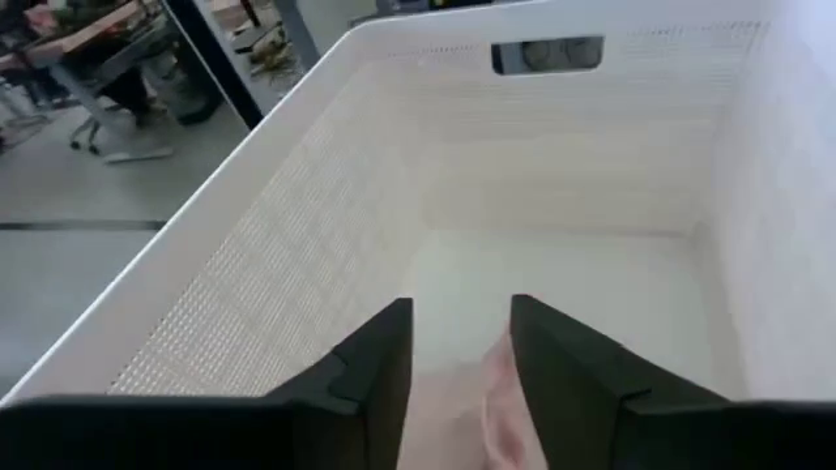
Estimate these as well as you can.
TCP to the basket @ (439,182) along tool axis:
12.4 inches.
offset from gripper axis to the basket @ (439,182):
Right 0.3 inches, down 1.4 inches.
